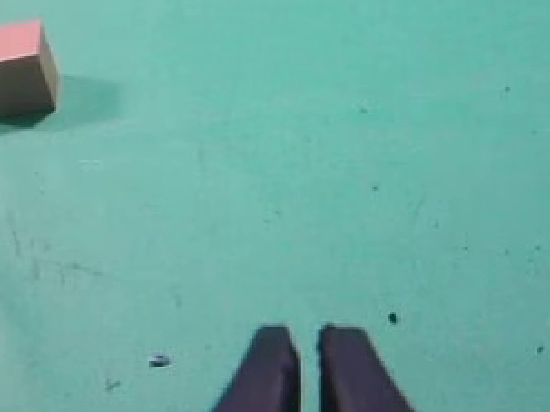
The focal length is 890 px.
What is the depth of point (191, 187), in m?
0.334
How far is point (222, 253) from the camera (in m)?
0.309
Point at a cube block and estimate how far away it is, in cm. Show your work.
Position in the image: (15, 69)
Endpoints: (5, 27), (22, 118)
Size in pixels = sqrt((22 - 5)^2 + (118 - 27)^2) = 93 px
Physical size: about 3.8 cm
Depth = focal length * physical size / size in pixels = 890 * 3.8 / 93 = 36.4 cm
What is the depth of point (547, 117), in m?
0.344
